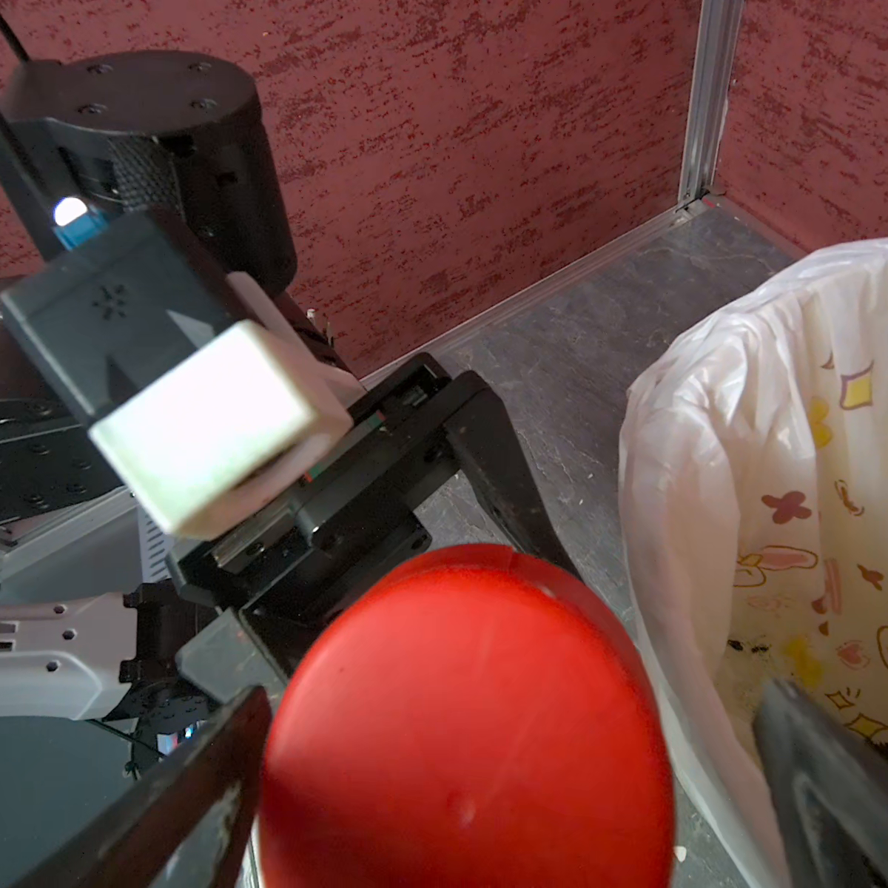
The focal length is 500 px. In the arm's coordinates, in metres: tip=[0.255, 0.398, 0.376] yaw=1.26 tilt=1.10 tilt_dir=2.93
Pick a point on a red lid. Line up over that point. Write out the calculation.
Red lid: at (466, 750)
Where the gripper would land: (512, 718)
Offset right in the picture ~ -0.003 m
Offset up in the picture ~ -0.006 m
Picture right, in the arm's axes = (cos(yaw), sin(yaw)) = (cos(1.26), sin(1.26)) = (0.306, 0.952)
Picture up, in the arm's axes = (-sin(yaw), cos(yaw)) = (-0.952, 0.306)
Move = offset right * picture right + offset up * picture up = -0.003 * (0.306, 0.952) + (-0.006) * (-0.952, 0.306) = (0.005, -0.005) m
New position = tip + move = (0.255, 0.398) + (0.005, -0.005) = (0.260, 0.393) m
Length of the move = sqrt(0.005**2 + (-0.005)**2) = 0.007 m
Lined up already (within 0.02 m)? 0.007 < 0.02, so yes
